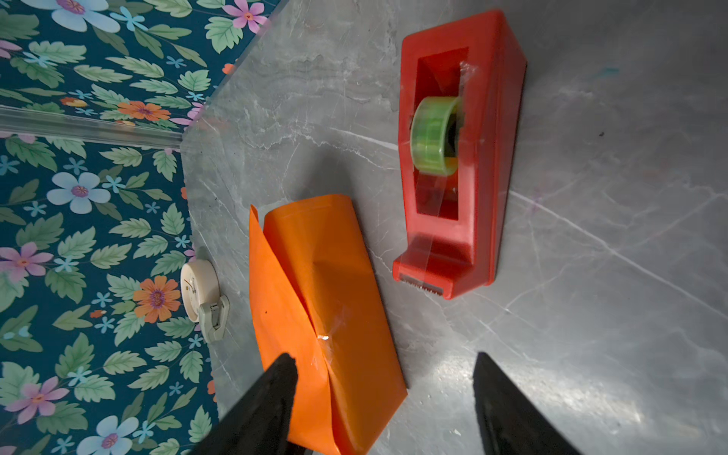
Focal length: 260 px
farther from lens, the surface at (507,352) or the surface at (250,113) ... the surface at (250,113)
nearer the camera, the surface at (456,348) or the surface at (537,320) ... the surface at (537,320)
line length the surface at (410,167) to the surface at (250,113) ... 36.8cm
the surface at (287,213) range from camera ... 23.2cm
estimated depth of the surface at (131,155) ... 65.0cm
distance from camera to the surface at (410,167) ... 16.5cm
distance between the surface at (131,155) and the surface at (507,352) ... 89.6cm
